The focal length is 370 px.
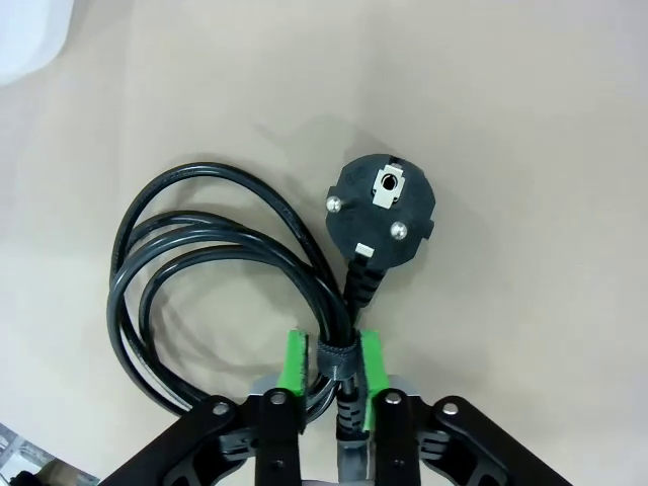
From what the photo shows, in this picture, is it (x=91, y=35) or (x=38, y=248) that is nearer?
(x=91, y=35)

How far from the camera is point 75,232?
0.559 ft

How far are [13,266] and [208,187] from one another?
0.597ft

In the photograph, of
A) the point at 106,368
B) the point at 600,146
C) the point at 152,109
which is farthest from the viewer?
the point at 106,368

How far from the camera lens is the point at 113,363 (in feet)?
0.667

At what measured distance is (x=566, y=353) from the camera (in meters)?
0.149

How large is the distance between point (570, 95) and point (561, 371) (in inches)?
5.19

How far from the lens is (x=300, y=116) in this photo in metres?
0.132

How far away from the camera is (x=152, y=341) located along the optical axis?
18.0 centimetres

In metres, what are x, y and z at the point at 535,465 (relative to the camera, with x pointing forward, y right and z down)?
(0.068, 0.052, 0.052)

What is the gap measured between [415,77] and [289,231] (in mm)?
78

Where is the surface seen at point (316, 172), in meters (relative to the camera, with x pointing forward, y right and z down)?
(0.139, -0.003, -0.031)

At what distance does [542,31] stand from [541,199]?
6.7 centimetres

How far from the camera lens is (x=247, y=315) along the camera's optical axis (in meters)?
0.168

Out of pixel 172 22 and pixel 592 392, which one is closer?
pixel 172 22

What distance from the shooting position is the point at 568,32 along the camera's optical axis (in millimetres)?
100

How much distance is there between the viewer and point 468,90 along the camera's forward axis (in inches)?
4.64
